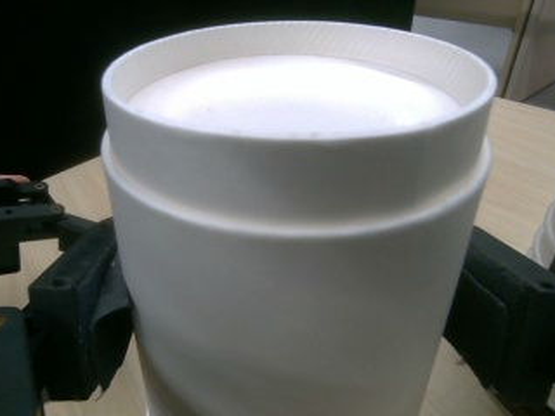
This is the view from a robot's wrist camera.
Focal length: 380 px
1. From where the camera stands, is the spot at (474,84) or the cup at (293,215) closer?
the cup at (293,215)
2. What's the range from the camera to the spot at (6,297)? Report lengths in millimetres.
about 283 millimetres
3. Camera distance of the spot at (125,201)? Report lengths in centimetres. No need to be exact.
about 5 centimetres
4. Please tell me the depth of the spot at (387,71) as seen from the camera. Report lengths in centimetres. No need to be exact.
about 8 centimetres
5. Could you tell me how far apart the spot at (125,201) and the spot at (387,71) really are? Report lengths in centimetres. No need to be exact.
about 6 centimetres
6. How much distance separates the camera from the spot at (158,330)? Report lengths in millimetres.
about 62 millimetres
